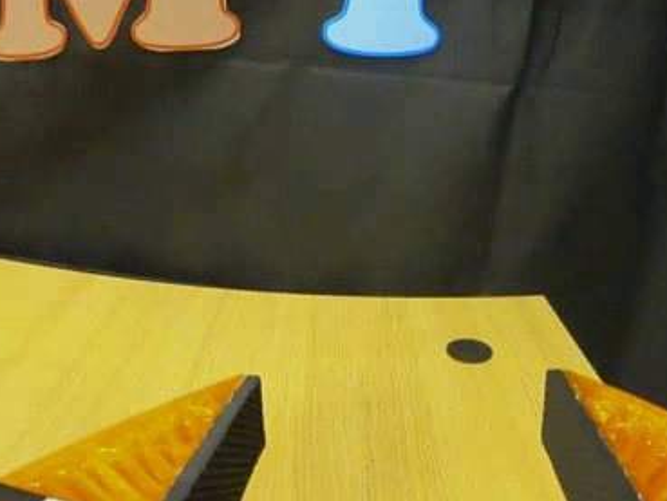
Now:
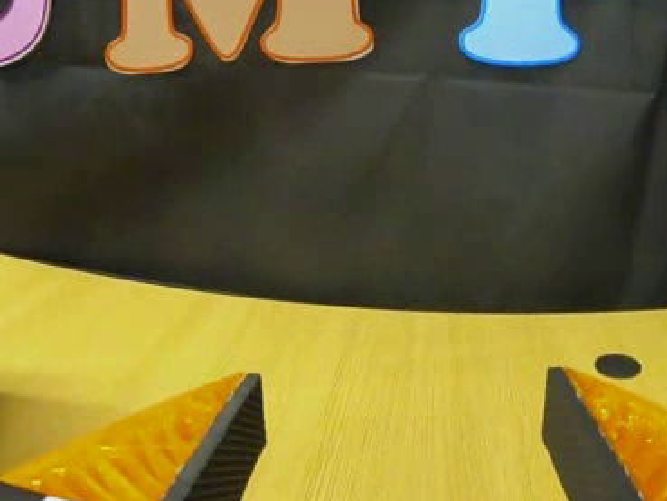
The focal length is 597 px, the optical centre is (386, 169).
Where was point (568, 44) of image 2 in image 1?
[428, 36]
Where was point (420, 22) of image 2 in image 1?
[286, 13]
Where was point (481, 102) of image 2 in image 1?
[342, 90]
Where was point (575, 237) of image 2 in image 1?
[432, 224]
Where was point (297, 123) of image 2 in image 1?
[164, 109]
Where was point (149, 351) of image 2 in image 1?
[29, 330]
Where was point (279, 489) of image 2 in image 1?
hidden
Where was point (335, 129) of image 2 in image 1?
[197, 117]
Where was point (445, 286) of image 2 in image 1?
[305, 269]
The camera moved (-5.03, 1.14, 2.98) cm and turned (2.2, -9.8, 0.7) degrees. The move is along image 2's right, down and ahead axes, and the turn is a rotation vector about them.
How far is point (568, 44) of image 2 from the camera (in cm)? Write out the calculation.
In image 1: (428, 36)
Lens distortion: too large to triangulate
Estimated depth ~ 70.6 cm
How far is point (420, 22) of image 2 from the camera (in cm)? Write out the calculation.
In image 1: (286, 13)
Lens distortion: too large to triangulate
Estimated depth ~ 70.5 cm
